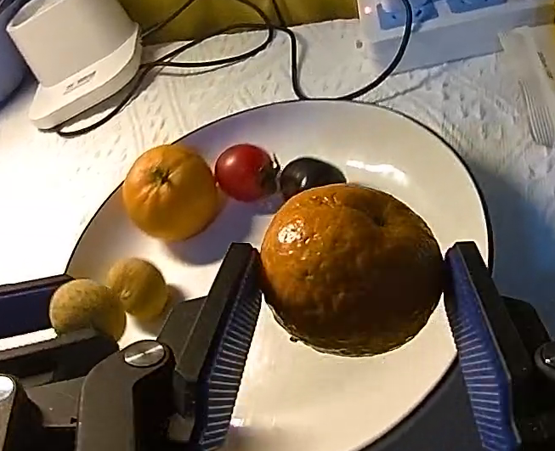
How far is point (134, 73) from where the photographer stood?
36.3 cm

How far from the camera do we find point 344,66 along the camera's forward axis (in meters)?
0.310

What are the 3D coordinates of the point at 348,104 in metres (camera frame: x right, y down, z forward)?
(0.032, -0.056, 0.235)

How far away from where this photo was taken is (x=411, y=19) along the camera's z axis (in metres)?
0.273

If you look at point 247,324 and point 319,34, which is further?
point 319,34

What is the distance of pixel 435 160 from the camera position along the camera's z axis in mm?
201

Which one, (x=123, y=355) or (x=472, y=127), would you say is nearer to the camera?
(x=123, y=355)

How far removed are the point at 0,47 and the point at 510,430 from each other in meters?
0.441

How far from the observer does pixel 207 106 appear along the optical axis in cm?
32.7

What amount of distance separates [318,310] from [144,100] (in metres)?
0.285

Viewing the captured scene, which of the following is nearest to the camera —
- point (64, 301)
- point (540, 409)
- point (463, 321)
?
point (540, 409)

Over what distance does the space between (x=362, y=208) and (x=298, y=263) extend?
0.065 ft

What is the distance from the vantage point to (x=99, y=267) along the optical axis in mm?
233

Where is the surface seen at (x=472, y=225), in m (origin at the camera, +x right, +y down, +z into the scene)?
(0.068, 0.001, 0.175)

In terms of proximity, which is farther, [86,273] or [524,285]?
[86,273]

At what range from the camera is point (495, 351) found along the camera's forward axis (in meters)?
0.081

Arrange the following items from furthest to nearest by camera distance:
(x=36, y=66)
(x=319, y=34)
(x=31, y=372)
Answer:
(x=36, y=66) > (x=319, y=34) > (x=31, y=372)

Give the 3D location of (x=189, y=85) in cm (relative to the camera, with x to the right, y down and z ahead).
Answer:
(-6.3, -9.5, 35.2)

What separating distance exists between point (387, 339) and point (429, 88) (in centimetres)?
19.0

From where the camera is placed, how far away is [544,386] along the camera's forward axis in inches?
2.90

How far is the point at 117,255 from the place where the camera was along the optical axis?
0.791 ft

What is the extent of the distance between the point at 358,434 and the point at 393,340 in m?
0.047
